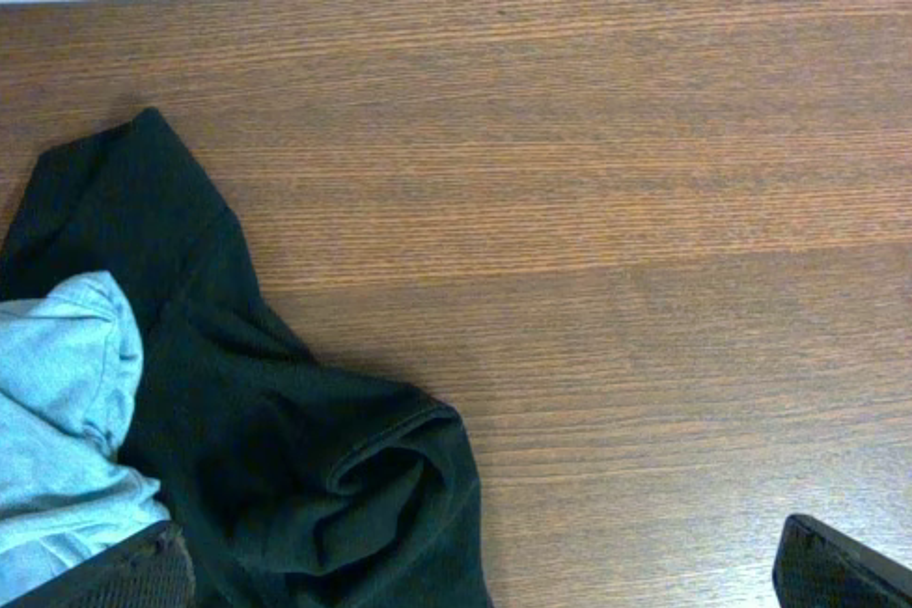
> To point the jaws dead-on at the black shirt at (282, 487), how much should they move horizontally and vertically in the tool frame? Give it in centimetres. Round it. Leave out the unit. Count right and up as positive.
-9, -10
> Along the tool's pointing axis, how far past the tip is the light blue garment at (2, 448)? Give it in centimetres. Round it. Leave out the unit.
12
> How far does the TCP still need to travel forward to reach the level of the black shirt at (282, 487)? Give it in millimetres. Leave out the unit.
137
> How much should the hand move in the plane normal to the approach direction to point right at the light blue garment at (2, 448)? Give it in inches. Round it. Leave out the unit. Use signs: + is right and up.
-7, -3
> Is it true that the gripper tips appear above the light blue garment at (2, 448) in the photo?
no
